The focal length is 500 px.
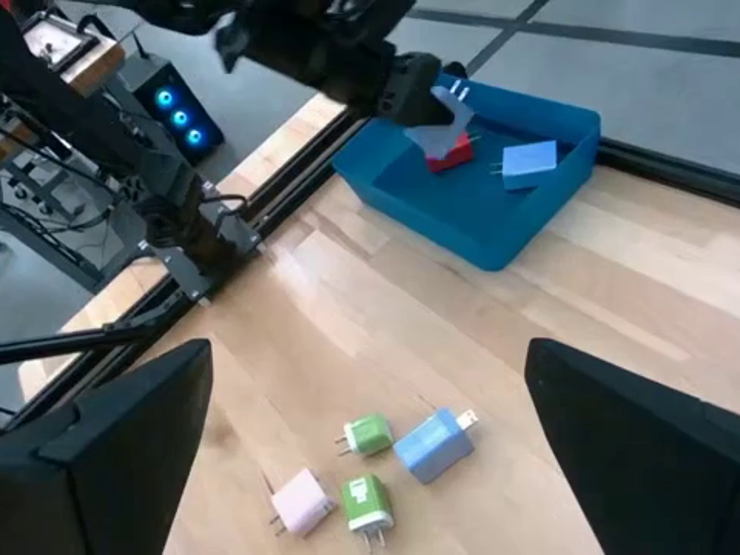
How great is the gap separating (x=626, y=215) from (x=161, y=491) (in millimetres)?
524

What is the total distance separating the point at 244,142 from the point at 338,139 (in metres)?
1.901

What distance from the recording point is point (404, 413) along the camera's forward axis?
1.552 feet

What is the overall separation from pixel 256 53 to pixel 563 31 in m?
2.049

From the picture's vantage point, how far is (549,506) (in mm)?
389

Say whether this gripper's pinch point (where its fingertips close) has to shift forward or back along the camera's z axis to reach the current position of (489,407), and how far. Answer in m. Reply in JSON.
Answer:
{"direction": "forward", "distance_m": 0.340}

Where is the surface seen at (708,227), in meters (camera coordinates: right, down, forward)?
(0.302, -0.045, 0.472)

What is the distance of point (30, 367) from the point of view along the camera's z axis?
72.6cm

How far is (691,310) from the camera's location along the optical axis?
43.6cm

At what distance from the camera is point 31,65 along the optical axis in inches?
17.69

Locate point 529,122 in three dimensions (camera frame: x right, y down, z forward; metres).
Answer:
(0.186, -0.182, 0.603)

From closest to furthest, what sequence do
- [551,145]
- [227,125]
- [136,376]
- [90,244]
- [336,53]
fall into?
[136,376], [336,53], [551,145], [90,244], [227,125]

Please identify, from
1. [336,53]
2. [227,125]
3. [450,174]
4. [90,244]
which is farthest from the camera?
[227,125]

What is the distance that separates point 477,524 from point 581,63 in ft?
6.381

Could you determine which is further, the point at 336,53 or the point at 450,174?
the point at 450,174

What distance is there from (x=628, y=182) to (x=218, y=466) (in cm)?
51.4

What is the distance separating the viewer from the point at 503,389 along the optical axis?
454mm

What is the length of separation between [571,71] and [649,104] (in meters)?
0.345

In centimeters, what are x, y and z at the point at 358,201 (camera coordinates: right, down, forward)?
(-1.7, -10.2, 66.9)

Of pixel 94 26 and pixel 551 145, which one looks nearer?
pixel 551 145

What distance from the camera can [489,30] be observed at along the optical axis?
7.482ft

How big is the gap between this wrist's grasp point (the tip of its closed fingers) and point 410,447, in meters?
0.324

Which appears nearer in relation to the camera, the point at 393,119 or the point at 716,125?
the point at 393,119

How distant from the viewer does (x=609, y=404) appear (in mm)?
84

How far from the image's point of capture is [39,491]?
5.1 cm

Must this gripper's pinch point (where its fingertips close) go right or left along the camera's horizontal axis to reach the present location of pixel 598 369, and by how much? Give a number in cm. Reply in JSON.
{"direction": "right", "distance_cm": 3.8}

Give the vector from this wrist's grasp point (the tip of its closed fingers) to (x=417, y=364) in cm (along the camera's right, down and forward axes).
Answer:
(4.3, 6.8, 38.9)
